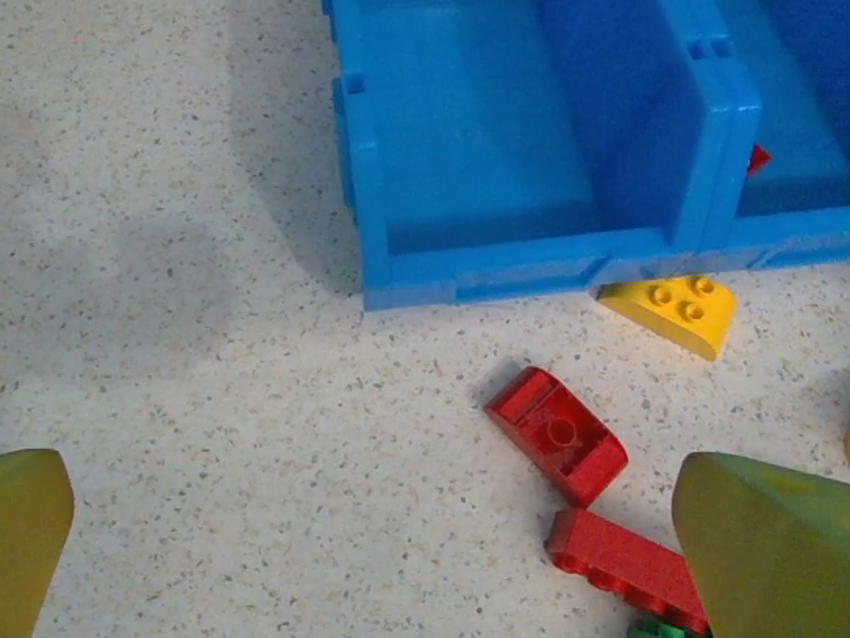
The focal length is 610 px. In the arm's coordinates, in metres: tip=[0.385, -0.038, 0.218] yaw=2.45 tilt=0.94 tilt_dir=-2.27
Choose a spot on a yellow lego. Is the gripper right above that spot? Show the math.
Yellow lego: pixel (691, 310)
Spot straight below the gripper: (366, 539)
Offset right in the picture ≈ 0.161 m
Offset up in the picture ≈ 0.103 m
Picture right, in the arm's axes = (cos(yaw), sin(yaw)) = (cos(2.45), sin(2.45)) = (-0.770, 0.638)
Picture up, in the arm's axes = (-sin(yaw), cos(yaw)) = (-0.638, -0.770)
Move = offset right · picture right + offset up · picture up = 0.161 · (-0.770, 0.638) + 0.103 · (-0.638, -0.770) = (-0.190, 0.023) m
New position = tip + move = (0.385, -0.038) + (-0.190, 0.023) = (0.195, -0.015) m
Distance to move = √((-0.190)² + 0.023²) = 0.191 m
Lined up (within 0.02 m)? 0.191 ≥ 0.02, so no
